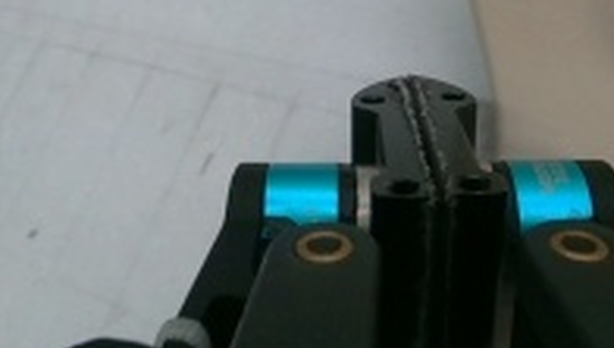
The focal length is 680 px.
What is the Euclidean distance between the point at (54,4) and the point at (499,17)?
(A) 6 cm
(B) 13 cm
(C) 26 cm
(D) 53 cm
B
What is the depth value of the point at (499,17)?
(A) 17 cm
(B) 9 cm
B
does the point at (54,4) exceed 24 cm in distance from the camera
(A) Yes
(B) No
B
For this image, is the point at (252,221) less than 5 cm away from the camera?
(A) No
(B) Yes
A
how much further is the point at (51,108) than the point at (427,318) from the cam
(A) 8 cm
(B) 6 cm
A
